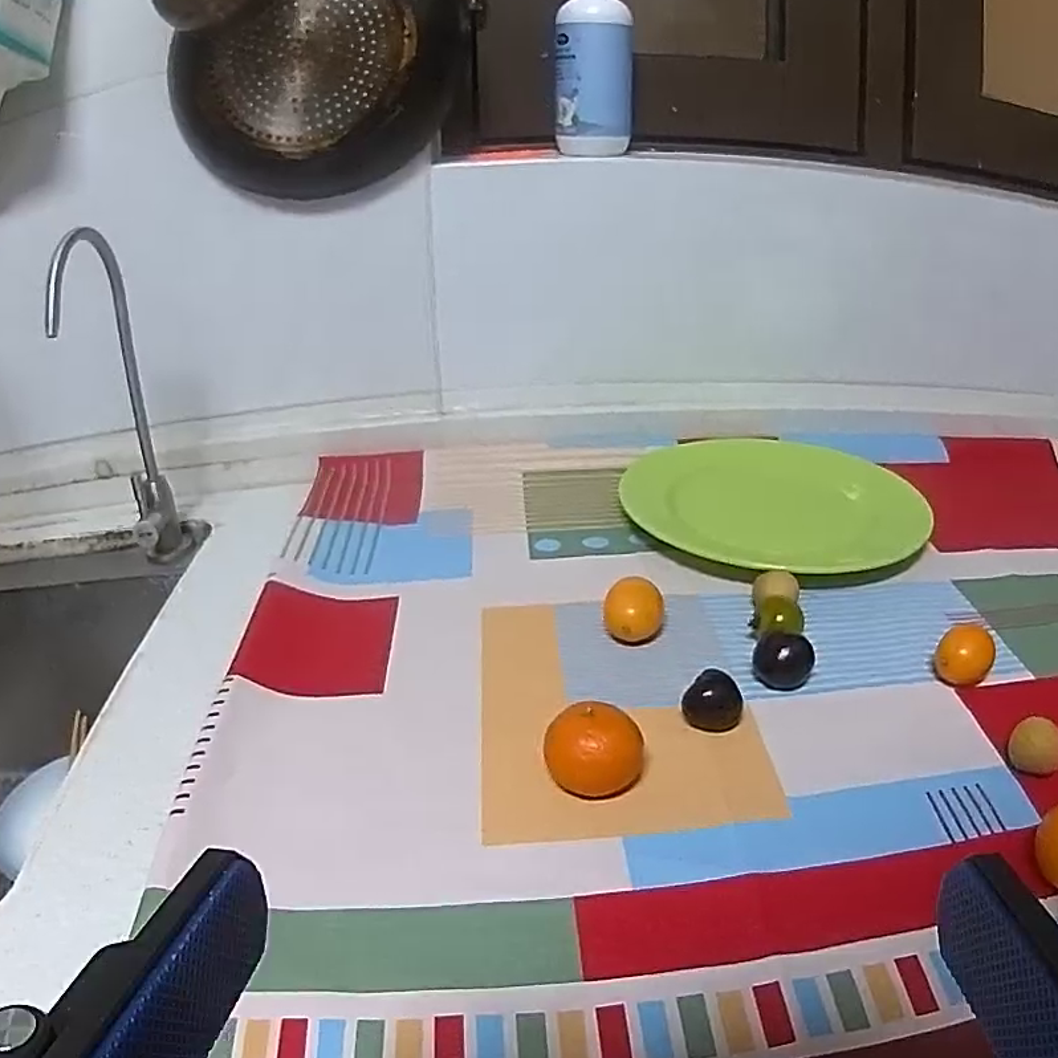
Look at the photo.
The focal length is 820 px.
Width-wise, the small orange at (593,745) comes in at 4 centimeters.
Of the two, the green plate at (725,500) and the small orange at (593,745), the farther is the green plate.
